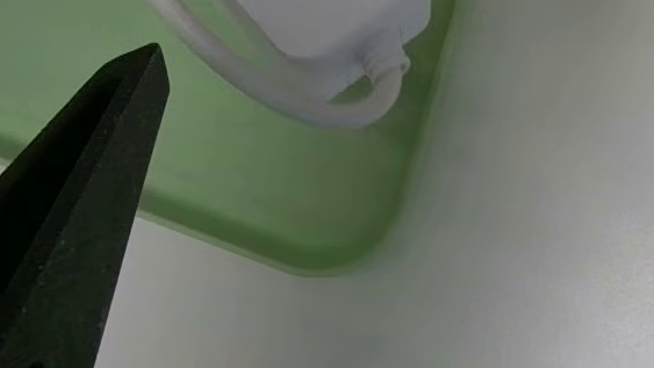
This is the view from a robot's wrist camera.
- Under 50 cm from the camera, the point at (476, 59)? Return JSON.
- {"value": true}
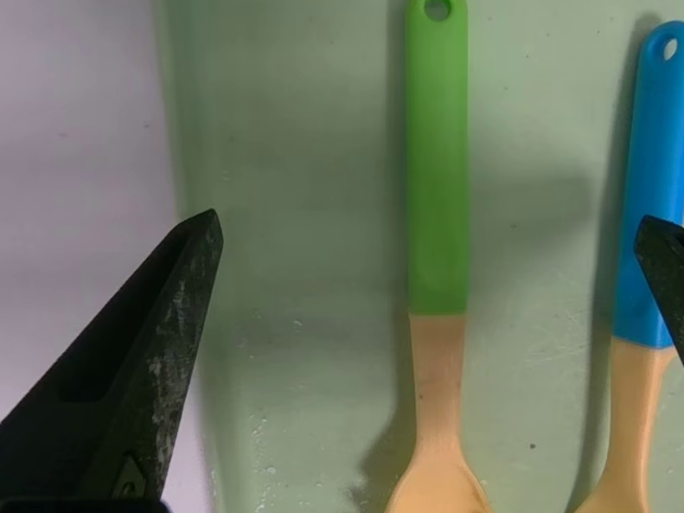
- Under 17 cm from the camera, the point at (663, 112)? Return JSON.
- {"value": true}
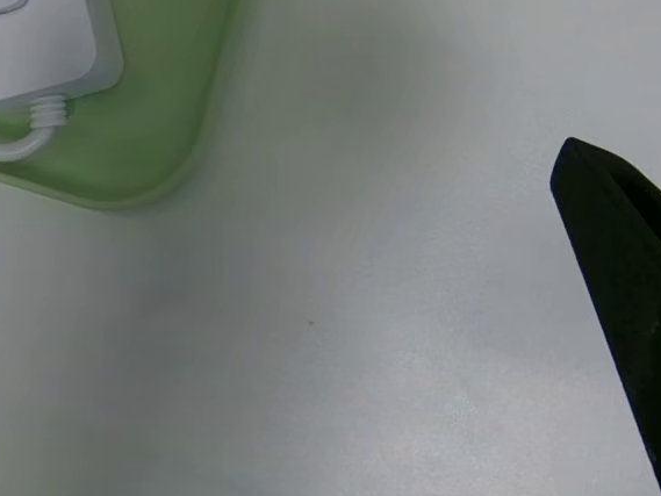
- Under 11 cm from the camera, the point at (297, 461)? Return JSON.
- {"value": false}
